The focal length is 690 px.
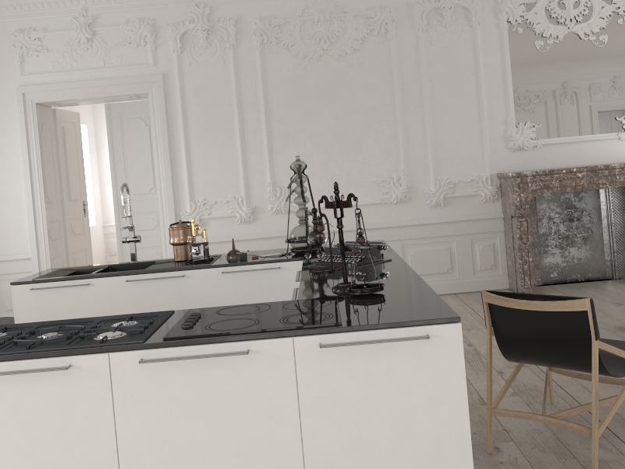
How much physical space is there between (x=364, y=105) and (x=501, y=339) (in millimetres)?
4228

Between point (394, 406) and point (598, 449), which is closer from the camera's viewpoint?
point (394, 406)

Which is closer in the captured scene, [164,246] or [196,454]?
[196,454]

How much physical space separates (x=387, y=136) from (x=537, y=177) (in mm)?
1575

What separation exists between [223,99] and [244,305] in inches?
185

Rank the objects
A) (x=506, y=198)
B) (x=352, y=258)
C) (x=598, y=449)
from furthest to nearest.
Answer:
(x=506, y=198) → (x=352, y=258) → (x=598, y=449)

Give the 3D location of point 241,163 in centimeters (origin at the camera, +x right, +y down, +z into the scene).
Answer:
(-76, -75, 724)

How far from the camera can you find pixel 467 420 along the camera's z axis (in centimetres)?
240

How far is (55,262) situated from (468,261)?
14.8ft

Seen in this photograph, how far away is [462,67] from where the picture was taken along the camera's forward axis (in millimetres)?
7166

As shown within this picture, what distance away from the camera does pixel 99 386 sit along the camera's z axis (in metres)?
2.40

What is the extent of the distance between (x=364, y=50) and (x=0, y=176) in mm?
4109

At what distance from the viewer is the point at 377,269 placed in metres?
3.63

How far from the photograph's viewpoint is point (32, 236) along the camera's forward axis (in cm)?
730

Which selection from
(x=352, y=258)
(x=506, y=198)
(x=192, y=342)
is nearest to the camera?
(x=192, y=342)

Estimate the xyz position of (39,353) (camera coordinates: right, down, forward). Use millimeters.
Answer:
(-935, 407, 2394)

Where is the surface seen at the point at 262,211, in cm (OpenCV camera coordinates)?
(-53, -25, 732)

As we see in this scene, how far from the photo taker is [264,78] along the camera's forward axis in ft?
23.6

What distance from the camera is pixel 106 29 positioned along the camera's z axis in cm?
713

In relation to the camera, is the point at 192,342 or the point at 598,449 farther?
the point at 598,449

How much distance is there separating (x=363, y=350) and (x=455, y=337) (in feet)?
1.03

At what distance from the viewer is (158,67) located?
7.18 meters

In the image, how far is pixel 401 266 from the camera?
3.64 meters
